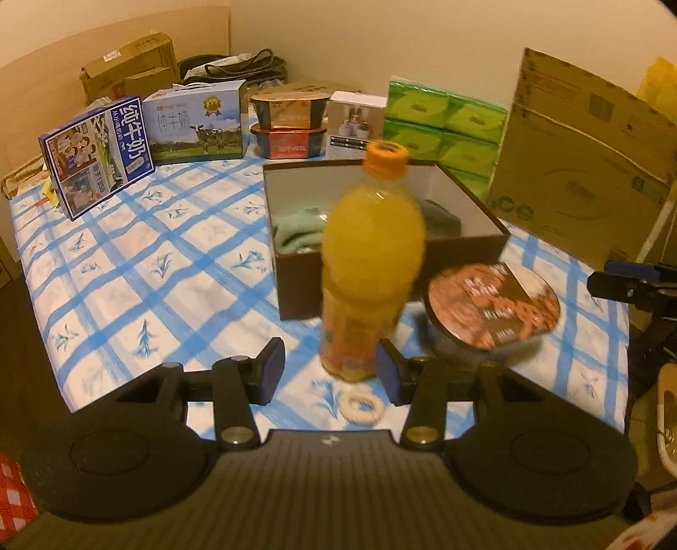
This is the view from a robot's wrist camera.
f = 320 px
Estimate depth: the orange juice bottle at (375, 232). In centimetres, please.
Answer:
23.3 centimetres
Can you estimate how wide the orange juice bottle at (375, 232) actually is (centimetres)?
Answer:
8.6 centimetres
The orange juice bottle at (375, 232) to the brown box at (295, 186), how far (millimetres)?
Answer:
360 millimetres
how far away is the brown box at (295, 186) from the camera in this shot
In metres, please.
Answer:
0.558 metres
